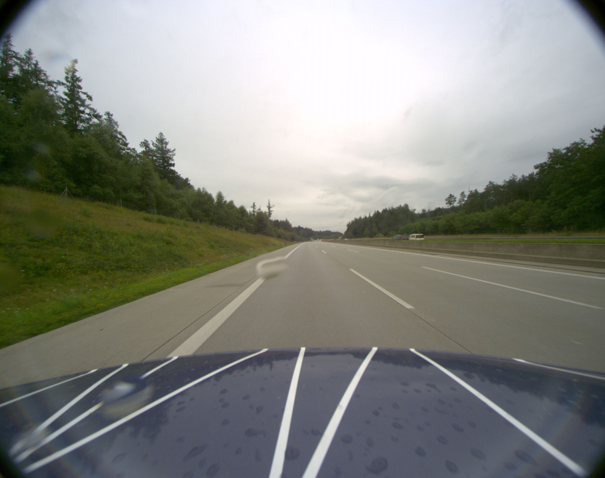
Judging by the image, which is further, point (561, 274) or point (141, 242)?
point (141, 242)

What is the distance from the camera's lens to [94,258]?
35.6 ft

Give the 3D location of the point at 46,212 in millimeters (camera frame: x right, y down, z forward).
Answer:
(-17620, -2003, 14543)

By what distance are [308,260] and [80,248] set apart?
13390 mm

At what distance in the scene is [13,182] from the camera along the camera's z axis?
21.9 metres

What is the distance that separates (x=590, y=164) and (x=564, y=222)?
14.7 metres

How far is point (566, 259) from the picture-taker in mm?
9294

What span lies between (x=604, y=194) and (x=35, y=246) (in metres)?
64.8

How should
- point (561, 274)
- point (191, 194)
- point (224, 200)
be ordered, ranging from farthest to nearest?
point (224, 200) → point (191, 194) → point (561, 274)

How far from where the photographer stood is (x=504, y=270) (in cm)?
935

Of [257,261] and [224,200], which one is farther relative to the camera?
[224,200]

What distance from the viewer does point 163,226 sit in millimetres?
25698

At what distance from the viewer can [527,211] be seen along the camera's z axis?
181 feet

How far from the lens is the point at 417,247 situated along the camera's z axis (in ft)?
71.2

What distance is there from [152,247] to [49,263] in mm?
5996

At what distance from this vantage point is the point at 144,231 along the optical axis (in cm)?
1965

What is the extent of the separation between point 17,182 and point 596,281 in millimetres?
42445

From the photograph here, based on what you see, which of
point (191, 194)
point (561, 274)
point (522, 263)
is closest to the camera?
point (561, 274)

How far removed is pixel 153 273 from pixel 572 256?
20.0m

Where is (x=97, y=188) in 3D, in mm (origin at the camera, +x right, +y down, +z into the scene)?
(-25732, -6595, 26513)

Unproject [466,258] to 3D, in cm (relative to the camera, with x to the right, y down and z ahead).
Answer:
(1075, 113, 1402)

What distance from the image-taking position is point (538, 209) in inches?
2220
